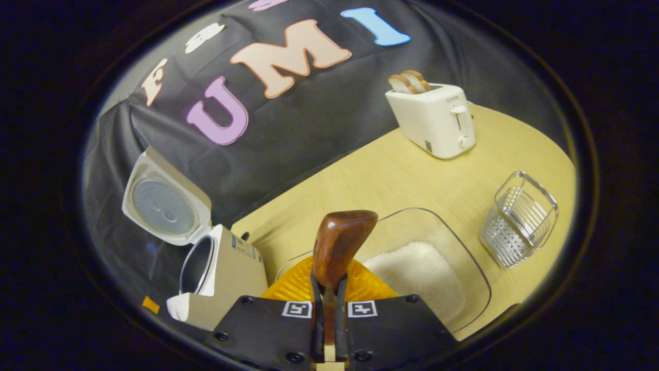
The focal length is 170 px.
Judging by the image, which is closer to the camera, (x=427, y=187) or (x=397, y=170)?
(x=427, y=187)

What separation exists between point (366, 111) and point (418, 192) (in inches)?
15.88

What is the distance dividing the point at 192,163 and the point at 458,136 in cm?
91.8

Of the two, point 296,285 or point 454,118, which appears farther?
point 454,118

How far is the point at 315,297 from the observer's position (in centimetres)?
7.5

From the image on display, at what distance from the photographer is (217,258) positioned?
19.5cm

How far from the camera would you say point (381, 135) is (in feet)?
1.934

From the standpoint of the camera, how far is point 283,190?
690mm

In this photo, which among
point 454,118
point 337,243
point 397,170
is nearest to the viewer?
point 337,243

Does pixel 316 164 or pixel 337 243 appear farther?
pixel 316 164

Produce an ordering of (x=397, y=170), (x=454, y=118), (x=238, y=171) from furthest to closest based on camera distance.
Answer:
(x=238, y=171) > (x=397, y=170) > (x=454, y=118)

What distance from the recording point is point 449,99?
7.84 inches

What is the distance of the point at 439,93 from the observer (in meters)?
0.214

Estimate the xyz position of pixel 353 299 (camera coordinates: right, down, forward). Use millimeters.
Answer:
(14, 70, 73)

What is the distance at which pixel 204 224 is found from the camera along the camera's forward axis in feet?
0.967

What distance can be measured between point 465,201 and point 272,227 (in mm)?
496

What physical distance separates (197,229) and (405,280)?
1.476 ft

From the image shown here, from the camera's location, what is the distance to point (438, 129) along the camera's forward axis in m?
0.251

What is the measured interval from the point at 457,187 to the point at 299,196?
43.3cm

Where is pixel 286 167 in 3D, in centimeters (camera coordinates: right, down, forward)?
(-16.7, -10.3, 63.1)

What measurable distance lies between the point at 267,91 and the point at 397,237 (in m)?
0.617

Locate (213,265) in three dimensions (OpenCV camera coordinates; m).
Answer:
(-0.176, 0.131, 0.180)

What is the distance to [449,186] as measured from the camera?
26.7 cm
